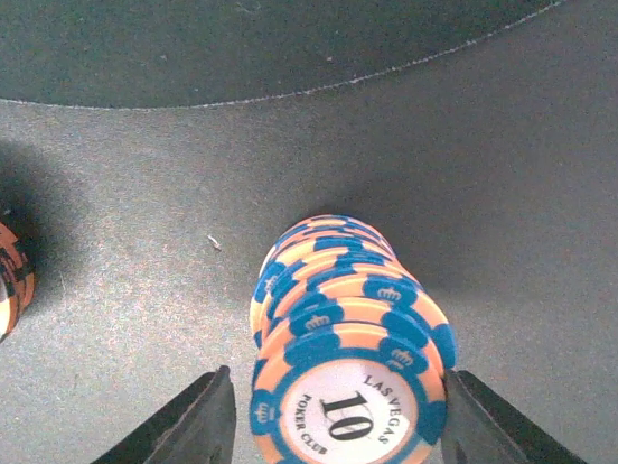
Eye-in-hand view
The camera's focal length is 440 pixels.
| deeper of the point at (x=141, y=401) and the point at (x=279, y=371) | point at (x=141, y=401) |
| d(the point at (x=569, y=419), the point at (x=503, y=261)) (centimeters) | 6 |
| depth to the point at (x=569, y=419) (centimeters) | 14 |
| spatial distance the point at (x=279, y=371) to the point at (x=127, y=290) (centimeters) | 7 |
| the point at (x=503, y=261) z-depth (centimeters) | 13 |
| real distance the point at (x=36, y=120) to the point at (x=541, y=59) (centimeters) | 13 |
